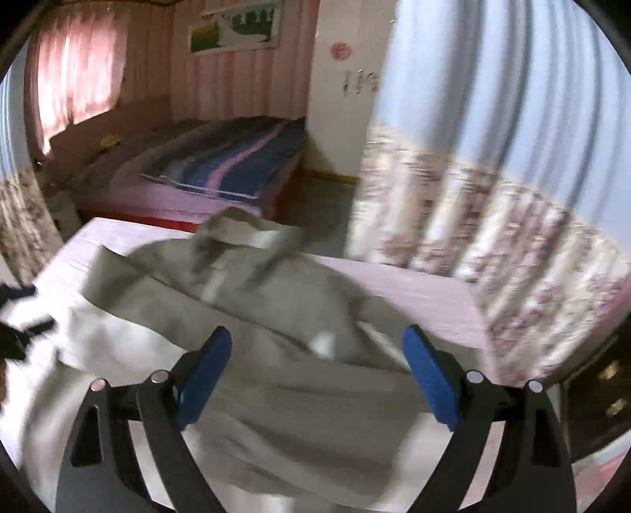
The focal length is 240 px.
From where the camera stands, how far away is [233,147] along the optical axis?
1.588 m

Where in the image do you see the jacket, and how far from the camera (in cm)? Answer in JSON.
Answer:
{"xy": [275, 308], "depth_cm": 32.5}

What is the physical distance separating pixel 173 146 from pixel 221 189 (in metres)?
1.034

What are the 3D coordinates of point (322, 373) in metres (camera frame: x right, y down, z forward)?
(0.006, 0.123, 0.240)

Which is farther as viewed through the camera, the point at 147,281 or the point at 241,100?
the point at 241,100

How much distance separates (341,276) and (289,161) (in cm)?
149.3

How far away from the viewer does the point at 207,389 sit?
76 millimetres

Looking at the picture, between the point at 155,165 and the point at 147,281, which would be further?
the point at 155,165

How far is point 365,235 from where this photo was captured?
51.2 cm

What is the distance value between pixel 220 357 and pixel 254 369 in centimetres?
18.8

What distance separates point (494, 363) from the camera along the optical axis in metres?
0.293

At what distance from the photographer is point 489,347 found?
0.319 meters

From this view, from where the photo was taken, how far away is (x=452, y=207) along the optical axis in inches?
14.45

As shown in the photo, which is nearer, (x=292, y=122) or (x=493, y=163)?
(x=493, y=163)

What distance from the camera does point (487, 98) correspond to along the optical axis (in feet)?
0.769

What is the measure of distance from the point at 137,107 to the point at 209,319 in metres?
3.411

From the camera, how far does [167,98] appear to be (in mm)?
2469

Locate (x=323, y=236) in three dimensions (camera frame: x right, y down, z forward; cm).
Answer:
(4.9, -16.2, 177.5)
